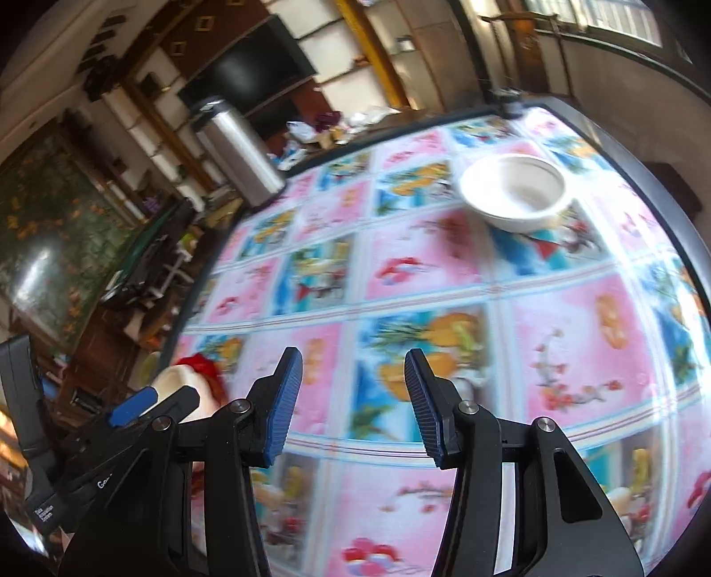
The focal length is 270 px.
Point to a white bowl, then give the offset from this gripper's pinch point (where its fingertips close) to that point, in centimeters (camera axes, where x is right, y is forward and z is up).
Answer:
(515, 191), offset (20.4, 15.6, 16.1)

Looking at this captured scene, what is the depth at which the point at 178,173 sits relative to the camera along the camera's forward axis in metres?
2.50

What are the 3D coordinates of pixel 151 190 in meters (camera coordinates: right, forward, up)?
(-2.578, 2.663, 1.285)

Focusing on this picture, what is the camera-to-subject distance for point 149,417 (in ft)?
0.40

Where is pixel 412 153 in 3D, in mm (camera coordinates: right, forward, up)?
(114, 463, 257)

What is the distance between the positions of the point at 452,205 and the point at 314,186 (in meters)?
0.33

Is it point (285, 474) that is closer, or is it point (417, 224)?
point (285, 474)

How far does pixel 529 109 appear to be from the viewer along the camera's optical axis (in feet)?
1.32

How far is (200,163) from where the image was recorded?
8.098 feet

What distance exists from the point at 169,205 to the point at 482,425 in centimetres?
370.5

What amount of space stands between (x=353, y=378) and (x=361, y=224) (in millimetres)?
226

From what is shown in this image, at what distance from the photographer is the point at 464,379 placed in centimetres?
20.3

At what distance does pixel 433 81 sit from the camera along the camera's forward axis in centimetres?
157.9

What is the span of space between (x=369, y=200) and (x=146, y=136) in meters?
3.25

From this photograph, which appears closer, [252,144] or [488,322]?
[488,322]

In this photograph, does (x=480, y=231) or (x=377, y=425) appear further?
(x=480, y=231)

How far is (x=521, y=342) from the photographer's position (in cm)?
19.6

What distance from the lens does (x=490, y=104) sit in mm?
467
